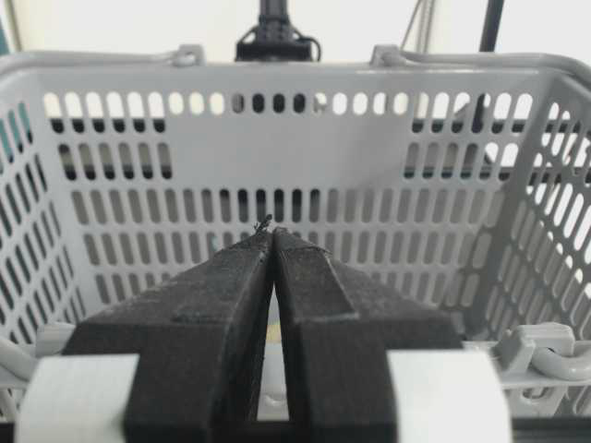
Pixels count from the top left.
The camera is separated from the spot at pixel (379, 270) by 542 millimeters.
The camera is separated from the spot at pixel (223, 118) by 441 millimeters.
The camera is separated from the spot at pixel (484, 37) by 1397 millimeters.
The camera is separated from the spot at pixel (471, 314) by 555 millimeters.
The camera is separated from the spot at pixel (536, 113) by 441 millimeters.
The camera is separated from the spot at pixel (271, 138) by 454 millimeters.
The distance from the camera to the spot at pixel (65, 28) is 1299 millimeters.
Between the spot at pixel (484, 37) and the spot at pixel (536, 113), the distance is 1057 millimeters.
